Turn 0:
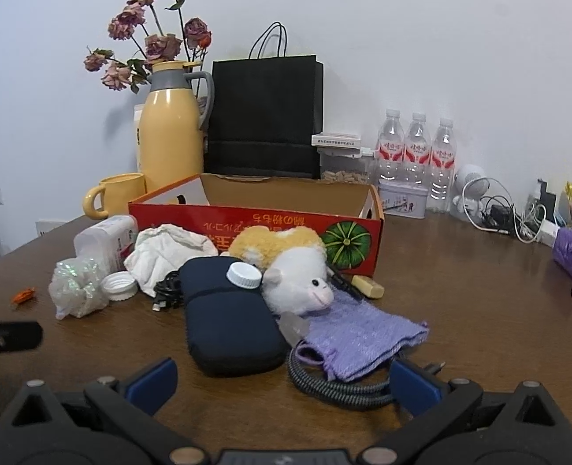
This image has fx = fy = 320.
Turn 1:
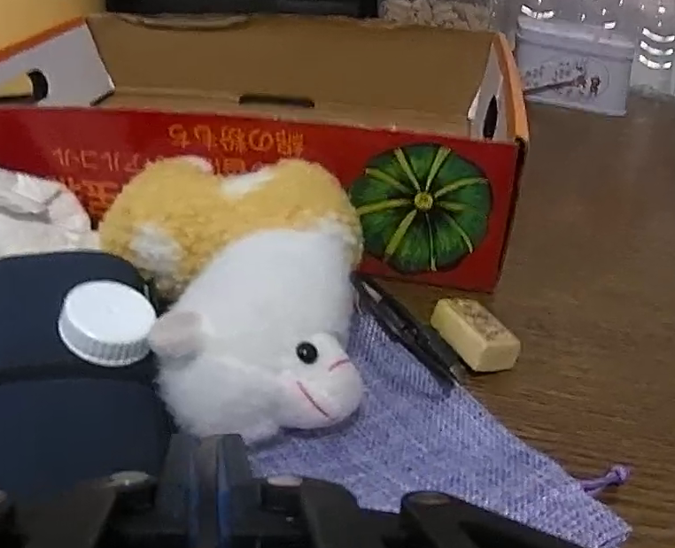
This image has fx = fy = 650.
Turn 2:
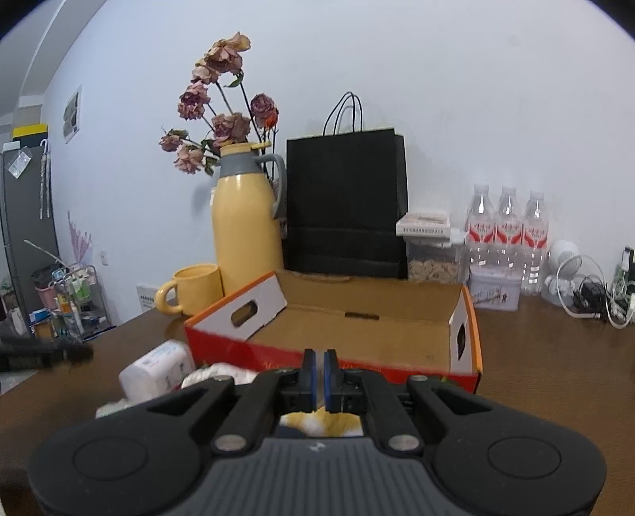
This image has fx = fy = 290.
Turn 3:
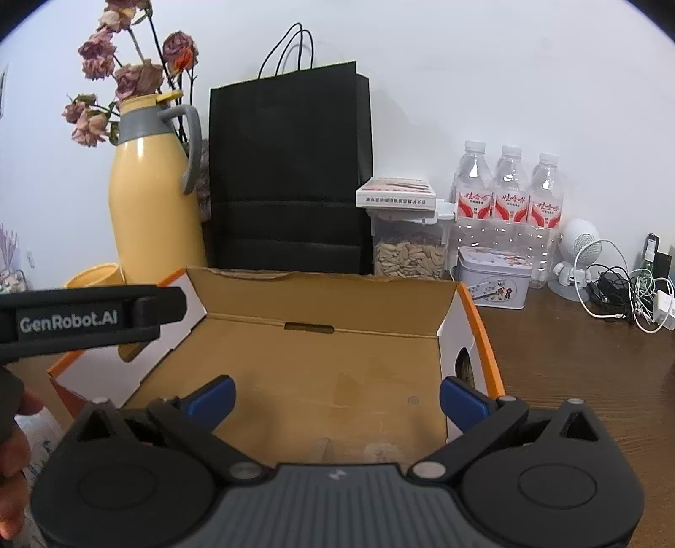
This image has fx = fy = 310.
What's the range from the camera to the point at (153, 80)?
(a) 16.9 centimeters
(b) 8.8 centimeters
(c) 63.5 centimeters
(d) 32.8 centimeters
(d) 32.8 centimeters
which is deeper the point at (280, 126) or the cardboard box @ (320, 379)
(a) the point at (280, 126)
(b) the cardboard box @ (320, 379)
(a) the point at (280, 126)
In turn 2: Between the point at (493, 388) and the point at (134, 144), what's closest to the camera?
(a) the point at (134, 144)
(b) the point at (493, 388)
(b) the point at (493, 388)
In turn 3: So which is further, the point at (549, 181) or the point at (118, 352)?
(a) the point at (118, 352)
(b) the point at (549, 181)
(b) the point at (549, 181)
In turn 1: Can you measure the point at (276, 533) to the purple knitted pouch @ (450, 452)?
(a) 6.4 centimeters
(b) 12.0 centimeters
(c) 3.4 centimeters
(b) 12.0 centimeters
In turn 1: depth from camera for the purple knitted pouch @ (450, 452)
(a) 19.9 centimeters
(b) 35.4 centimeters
(a) 19.9 centimeters
